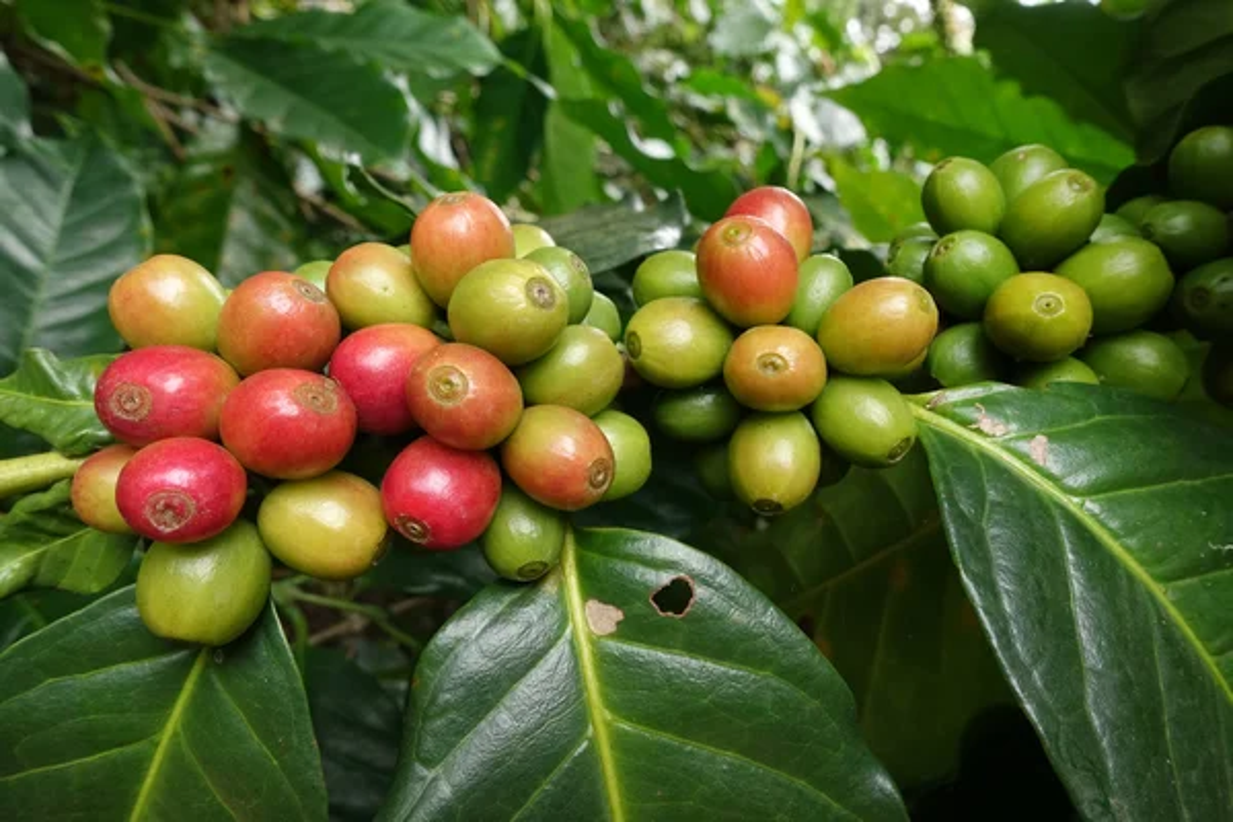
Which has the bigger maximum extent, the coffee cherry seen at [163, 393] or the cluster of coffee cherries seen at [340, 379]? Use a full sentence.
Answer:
Going by longest dimension, the larger of the coffee cherry seen at [163, 393] and the cluster of coffee cherries seen at [340, 379] is the cluster of coffee cherries.
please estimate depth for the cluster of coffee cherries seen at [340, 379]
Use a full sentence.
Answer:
The cluster of coffee cherries seen at [340, 379] appears at a camera distance of 0.129 m.
